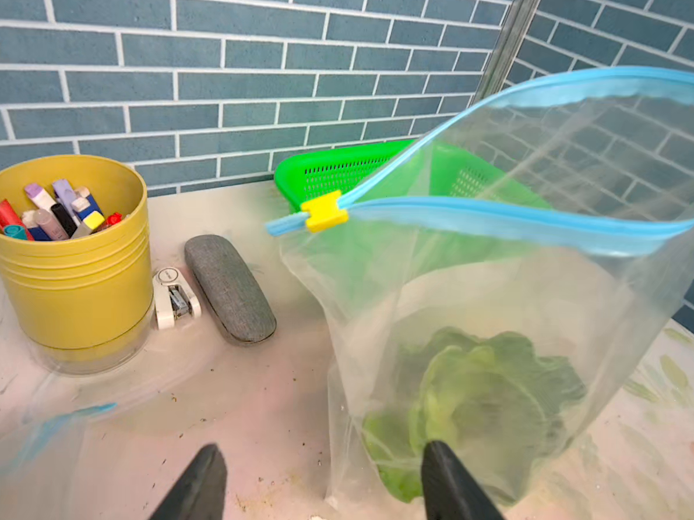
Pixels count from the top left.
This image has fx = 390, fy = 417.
How broad is the grey case at 220,270 (inches)?
Answer: 2.2
